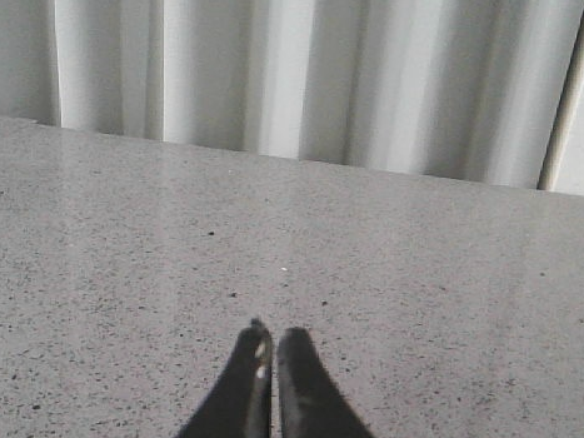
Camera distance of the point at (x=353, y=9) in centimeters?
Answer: 62.9 cm
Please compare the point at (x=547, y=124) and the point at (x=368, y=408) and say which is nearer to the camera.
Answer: The point at (x=368, y=408)
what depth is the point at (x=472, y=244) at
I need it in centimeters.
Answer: 50.6 cm
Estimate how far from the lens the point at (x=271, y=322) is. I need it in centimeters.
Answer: 37.5 cm
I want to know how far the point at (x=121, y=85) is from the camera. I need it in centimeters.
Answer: 70.5 cm
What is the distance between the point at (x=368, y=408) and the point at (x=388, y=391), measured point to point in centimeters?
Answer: 1.9 cm
